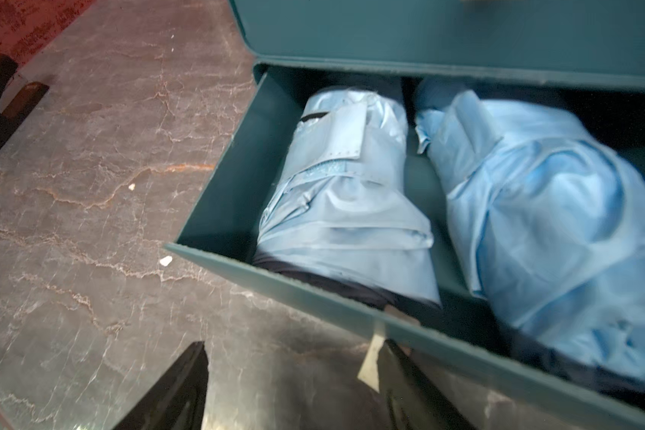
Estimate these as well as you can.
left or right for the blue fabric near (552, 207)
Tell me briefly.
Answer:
Going by the photo, right.
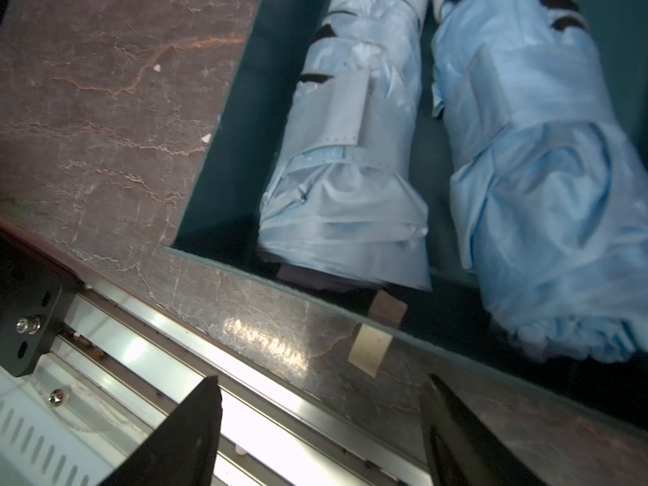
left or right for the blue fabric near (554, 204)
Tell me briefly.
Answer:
Going by the photo, right.
